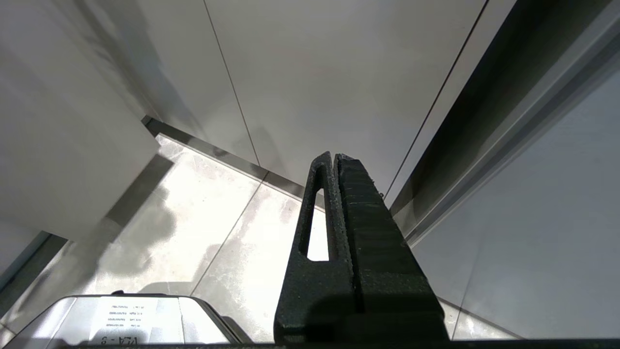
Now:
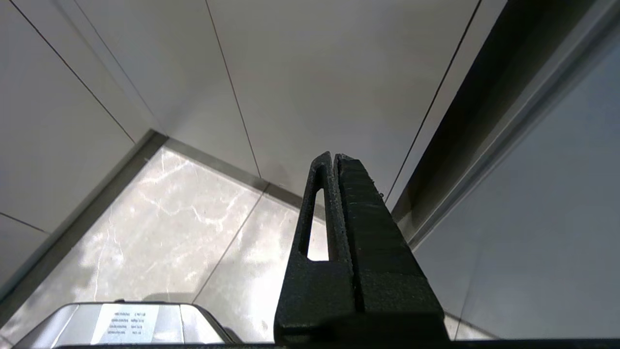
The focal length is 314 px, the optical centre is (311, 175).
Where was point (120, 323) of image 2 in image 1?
[118, 316]
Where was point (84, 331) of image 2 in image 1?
[82, 324]
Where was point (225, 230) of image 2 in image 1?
[225, 219]
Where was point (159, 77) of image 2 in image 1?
[152, 63]
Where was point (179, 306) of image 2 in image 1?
[178, 299]
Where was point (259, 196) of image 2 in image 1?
[259, 183]
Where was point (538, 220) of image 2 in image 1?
[550, 218]
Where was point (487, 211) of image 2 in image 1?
[495, 208]
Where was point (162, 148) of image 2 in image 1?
[159, 135]
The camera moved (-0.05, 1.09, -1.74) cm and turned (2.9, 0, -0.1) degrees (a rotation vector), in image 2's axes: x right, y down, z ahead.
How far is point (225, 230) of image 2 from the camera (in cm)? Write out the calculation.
In image 1: (225, 219)
Lens distortion: small
Without the rotation = (225, 219) rotated by (-2.9, 0, 0.1) degrees = (224, 235)
Parallax in y = 235 - 230 = 5 px, too small to triangulate
Depth by eye: about 88.3 cm
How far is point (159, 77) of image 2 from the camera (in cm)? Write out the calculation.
In image 1: (152, 63)
Lens distortion: small
Without the rotation = (152, 63) rotated by (-2.9, 0, 0.1) degrees = (155, 80)
Parallax in x = 155 - 159 = -4 px, too small to triangulate
Depth by eye: about 63.9 cm
